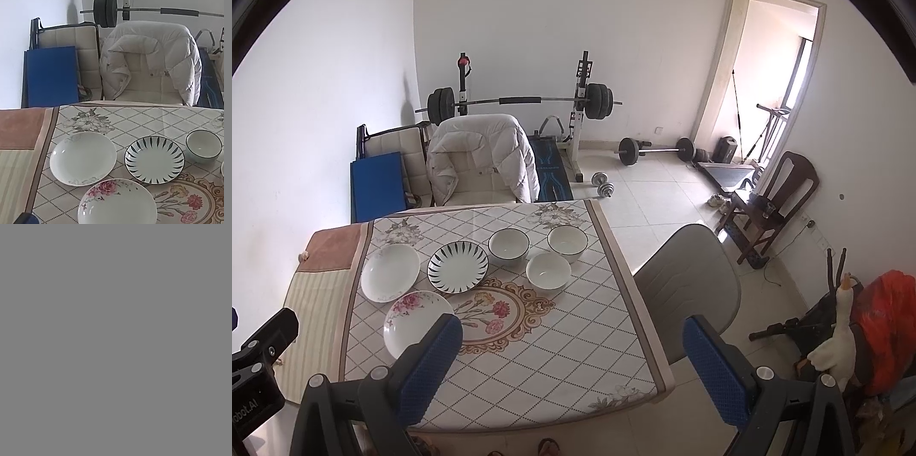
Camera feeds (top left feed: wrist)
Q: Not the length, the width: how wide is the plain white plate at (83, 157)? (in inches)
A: approx. 8.8 inches
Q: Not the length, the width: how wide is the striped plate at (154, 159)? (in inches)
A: approx. 7.5 inches
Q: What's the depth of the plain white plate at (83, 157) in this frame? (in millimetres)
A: approx. 767 millimetres
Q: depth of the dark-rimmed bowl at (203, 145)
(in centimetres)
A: approx. 79.0 centimetres
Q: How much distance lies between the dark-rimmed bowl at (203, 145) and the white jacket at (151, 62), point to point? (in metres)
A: approx. 0.740 metres
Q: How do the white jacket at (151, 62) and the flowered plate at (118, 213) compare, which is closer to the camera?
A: the flowered plate
